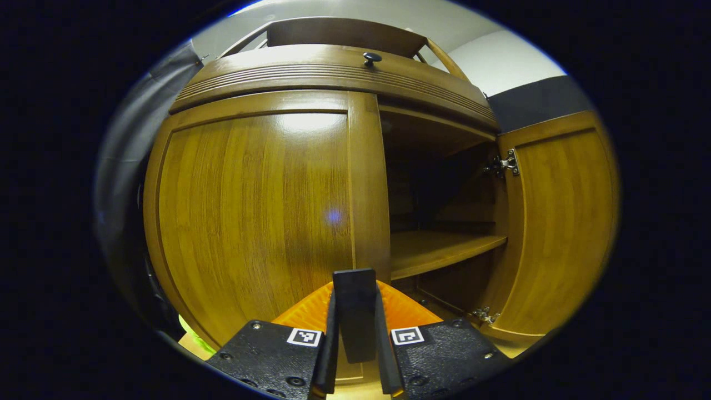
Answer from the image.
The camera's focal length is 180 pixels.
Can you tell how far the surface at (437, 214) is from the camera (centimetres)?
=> approx. 45.6cm
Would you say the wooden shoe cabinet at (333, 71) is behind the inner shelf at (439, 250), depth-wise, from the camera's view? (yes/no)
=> no
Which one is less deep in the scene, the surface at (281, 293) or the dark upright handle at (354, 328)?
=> the dark upright handle at (354, 328)
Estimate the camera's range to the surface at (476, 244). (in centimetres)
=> approx. 24.1cm
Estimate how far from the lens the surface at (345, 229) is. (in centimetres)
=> approx. 14.4cm
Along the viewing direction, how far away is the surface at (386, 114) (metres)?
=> approx. 0.189m
